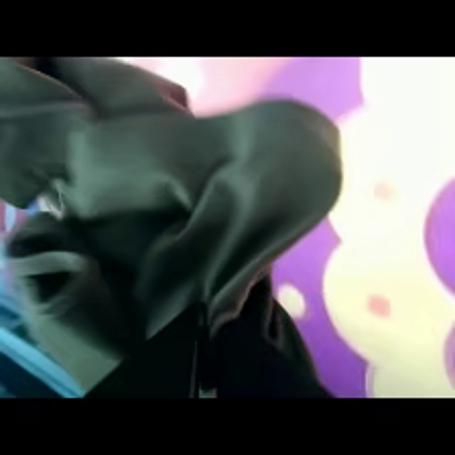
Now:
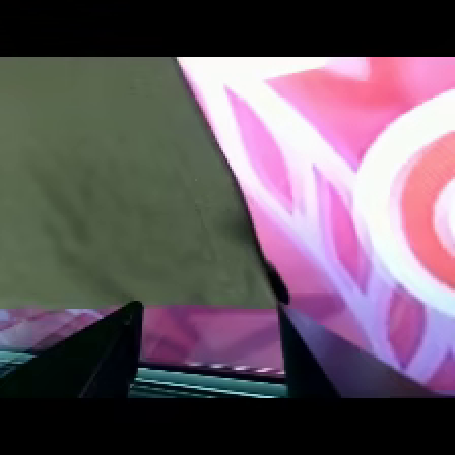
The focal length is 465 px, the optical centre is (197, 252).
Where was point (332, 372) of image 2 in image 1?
on the gripper
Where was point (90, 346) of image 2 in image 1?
on the gripper
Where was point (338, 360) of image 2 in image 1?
on the gripper
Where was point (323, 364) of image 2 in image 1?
on the gripper
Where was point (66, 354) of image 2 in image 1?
on the gripper
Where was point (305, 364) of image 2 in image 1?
on the gripper
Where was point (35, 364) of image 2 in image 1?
on the gripper
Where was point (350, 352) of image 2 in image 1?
on the gripper
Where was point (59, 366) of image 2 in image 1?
on the gripper
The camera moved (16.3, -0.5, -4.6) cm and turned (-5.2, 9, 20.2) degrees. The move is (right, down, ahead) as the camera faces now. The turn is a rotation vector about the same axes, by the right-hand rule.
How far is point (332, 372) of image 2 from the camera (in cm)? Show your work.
Same point in image 1: it moves with the camera, so can't triangulate
Depth by eye ≈ 11.4 cm
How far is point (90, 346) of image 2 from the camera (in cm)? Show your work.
Same point in image 1: it moves with the camera, so can't triangulate
Depth by eye ≈ 12.5 cm
